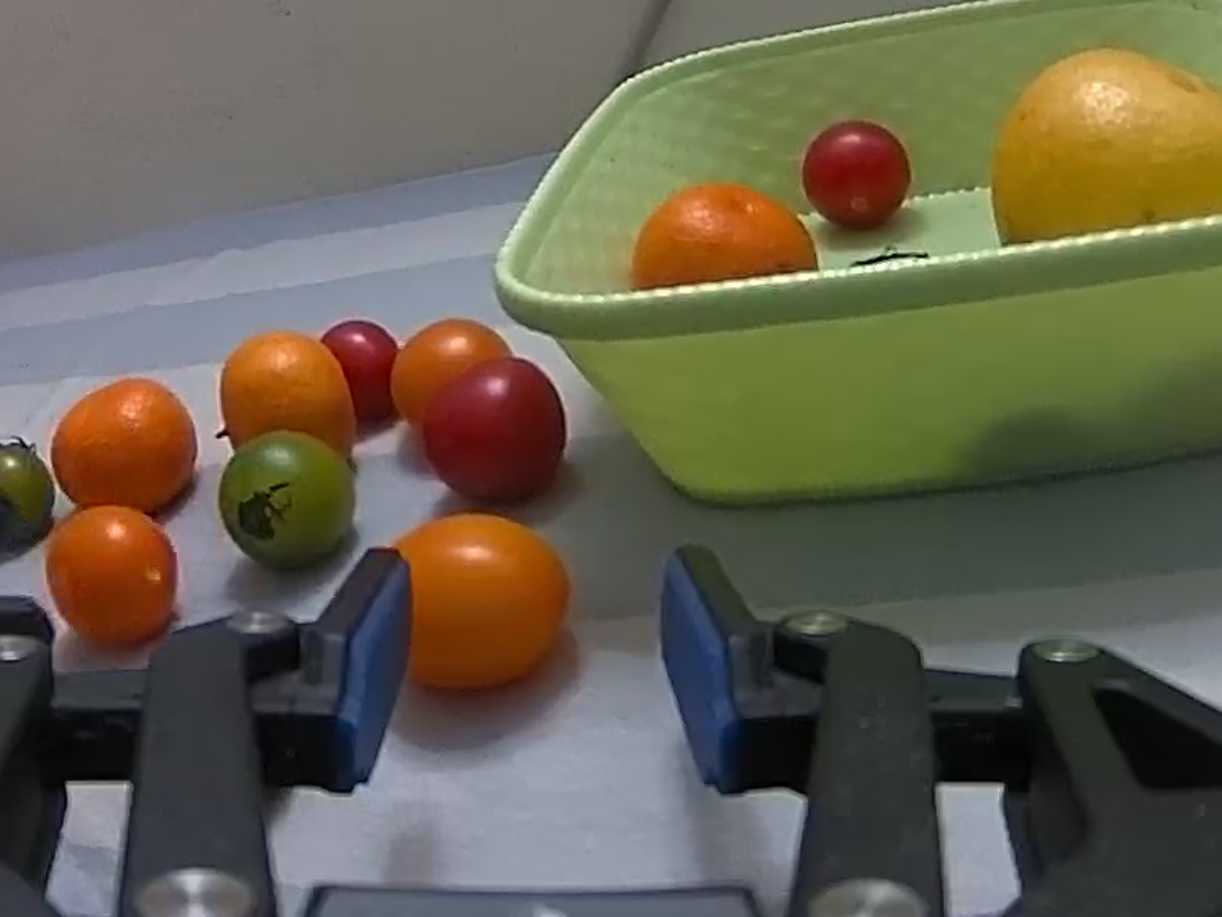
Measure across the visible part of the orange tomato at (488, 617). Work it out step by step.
True size ≈ 2.8 cm
Edge pixels: (478, 512), (496, 690)
Size in pixels = √((496 − 478)² + (690 − 512)²) = 179 px
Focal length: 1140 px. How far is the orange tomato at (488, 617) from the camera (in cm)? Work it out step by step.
Distance = focal length × true size / size in pixels = 1140 × 2.8 / 179 = 17.8 cm
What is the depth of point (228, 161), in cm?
49.1
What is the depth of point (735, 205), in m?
0.226
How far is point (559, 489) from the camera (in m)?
0.216
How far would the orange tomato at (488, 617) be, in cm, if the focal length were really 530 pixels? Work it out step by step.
Distance = focal length × true size / size in pixels = 530 × 2.8 / 179 = 8.3 cm
